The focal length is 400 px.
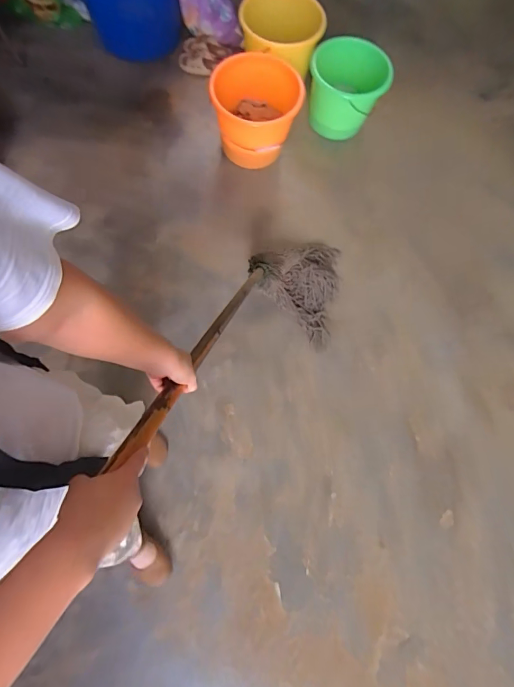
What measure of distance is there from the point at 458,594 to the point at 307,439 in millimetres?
578

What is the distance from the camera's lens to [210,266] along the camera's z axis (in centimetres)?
144.6

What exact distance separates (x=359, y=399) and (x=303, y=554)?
0.488 metres

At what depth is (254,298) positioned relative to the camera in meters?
1.376

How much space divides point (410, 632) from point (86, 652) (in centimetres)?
87.7

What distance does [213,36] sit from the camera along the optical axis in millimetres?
1514

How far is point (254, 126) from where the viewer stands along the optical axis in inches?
49.82

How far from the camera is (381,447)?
138.6 centimetres

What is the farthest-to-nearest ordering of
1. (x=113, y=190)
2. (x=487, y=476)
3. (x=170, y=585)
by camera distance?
(x=113, y=190) → (x=487, y=476) → (x=170, y=585)

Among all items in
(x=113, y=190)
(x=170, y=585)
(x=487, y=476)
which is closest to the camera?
(x=170, y=585)

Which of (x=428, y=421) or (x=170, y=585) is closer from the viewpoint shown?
(x=170, y=585)

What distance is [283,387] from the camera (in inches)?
54.93

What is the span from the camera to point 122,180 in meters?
1.524

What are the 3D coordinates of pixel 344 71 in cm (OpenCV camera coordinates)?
(32.2, -99.8, 131.9)

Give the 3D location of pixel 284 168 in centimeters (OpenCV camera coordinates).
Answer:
(11.4, -71.9, 153.1)

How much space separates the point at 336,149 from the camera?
61.65 inches

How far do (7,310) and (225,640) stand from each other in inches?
49.51

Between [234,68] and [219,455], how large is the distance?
133.7cm

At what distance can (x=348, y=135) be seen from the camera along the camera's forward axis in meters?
1.536

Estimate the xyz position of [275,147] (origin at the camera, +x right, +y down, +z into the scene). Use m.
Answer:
(0.069, -0.724, 1.364)

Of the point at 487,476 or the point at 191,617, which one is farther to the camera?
the point at 487,476

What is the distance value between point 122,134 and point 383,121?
3.719ft
